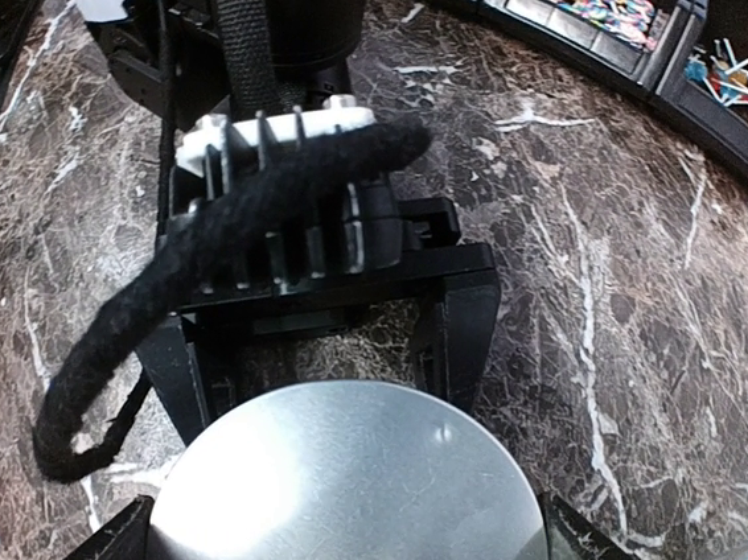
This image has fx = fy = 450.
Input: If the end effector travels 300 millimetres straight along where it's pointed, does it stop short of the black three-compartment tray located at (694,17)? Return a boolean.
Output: False
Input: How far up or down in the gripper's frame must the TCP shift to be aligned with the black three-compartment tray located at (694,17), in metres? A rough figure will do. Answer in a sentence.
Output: For the arm to point straight at the black three-compartment tray located at (694,17), its up/down shift in the gripper's frame is 0.16 metres up.
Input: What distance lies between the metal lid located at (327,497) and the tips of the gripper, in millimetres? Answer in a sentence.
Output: The gap between the jaw tips and the metal lid located at (327,497) is about 16 millimetres.
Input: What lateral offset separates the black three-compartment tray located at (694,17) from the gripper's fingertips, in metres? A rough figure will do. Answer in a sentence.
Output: The left/right displacement of the black three-compartment tray located at (694,17) relative to the tool tip is 0.21 metres right.
